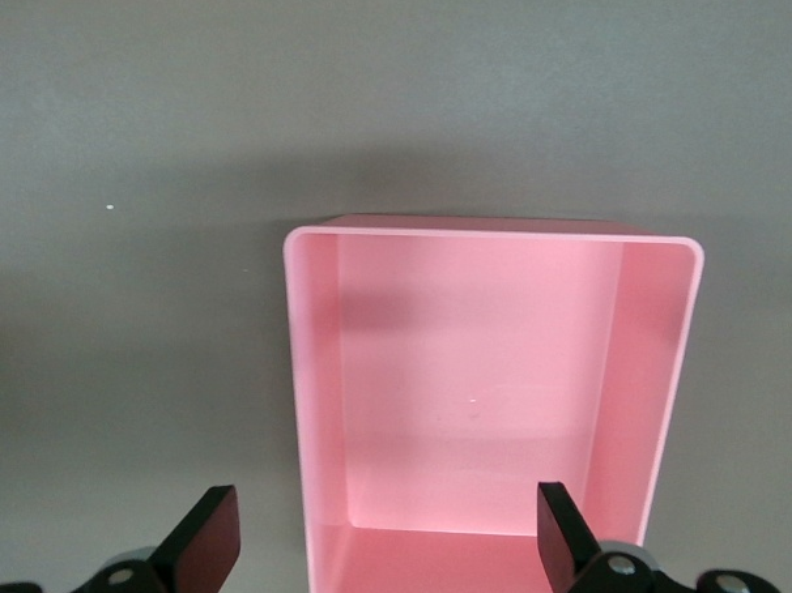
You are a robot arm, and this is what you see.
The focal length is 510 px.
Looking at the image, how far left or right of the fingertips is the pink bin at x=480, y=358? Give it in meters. 0.062 m right
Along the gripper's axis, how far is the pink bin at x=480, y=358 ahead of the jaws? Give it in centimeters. 25.4 cm
